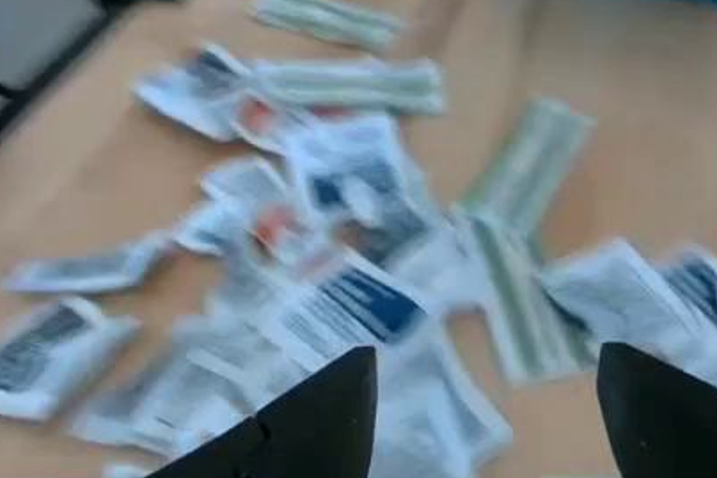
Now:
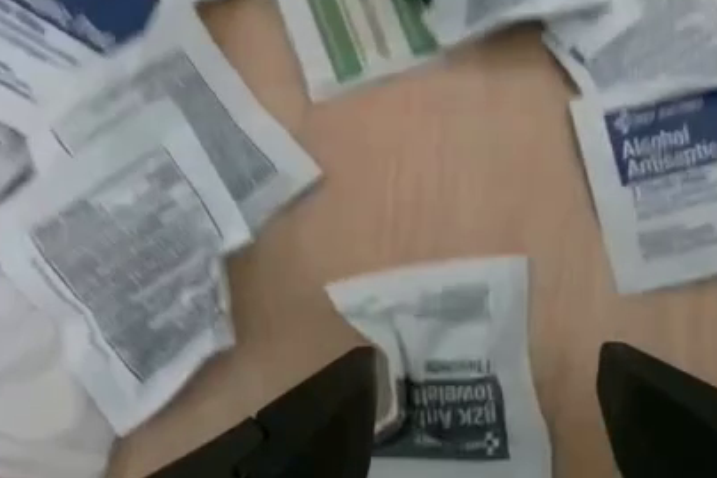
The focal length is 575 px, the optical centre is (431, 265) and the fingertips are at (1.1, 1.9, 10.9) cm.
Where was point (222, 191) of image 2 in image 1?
[458, 442]
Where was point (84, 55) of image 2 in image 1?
[376, 343]
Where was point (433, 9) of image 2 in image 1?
[593, 339]
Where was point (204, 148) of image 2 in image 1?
[445, 412]
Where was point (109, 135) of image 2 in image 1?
[397, 397]
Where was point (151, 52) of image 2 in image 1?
[416, 346]
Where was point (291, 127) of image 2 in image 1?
[497, 404]
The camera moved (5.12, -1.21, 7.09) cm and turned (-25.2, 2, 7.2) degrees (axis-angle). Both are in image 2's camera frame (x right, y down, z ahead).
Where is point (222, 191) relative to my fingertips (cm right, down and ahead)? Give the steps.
Match in image 1: (458, 442)
Lens distortion: small
Corrected for the turn = (458, 442) rotated by (25.2, -2, -7.2) degrees = (443, 180)
Shift in x = 443 - 222 = 221 px
Pixels from centre = 443 - 431 = 12 px
Depth = (focal length * move right - pixels from centre * move ahead) / shift = (575 * 5.12 - 12 * 7.09) / 221 = (2944 - 85.08) / 221 = 2858.92 / 221 = 12.9 cm
Right of the camera = (x - centre x) * depth / focal length = (222 - 431) * 12.9 / 575 = -4.7 cm
Down from the camera = (y - centre y) * depth / focal length = (191 - 265) * 12.9 / 575 = -1.7 cm
From the fingertips = (right, down, depth) - fingertips = (-4.7, -1.7, 12.9) - (1.1, 1.9, 10.9) = (-5.8, -3.6, 2.0) cm
Between the fingers? no
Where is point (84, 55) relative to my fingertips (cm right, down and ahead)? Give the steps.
Match in image 1: (376, 343)
Lens distortion: small
Corrected for the turn = (376, 343) rotated by (25.2, -2, -7.2) degrees = (347, 93)
Shift in x = 347 - 84 = 263 px
Pixels from centre = 347 - 431 = -84 px
Depth = (focal length * move right - pixels from centre * move ahead) / shift = (575 * 5.12 - (-84) * 7.09) / 263 = (2944 - (-595.56)) / 263 = 3539.56 / 263 = 13.5 cm
Right of the camera ~ -8.3 cm
Down from the camera ~ -5.0 cm
From the fingertips = (right, down, depth) - fingertips = (-8.3, -5.0, 13.5) - (1.1, 1.9, 10.9) = (-9.4, -6.9, 2.6) cm
Between the fingers? no
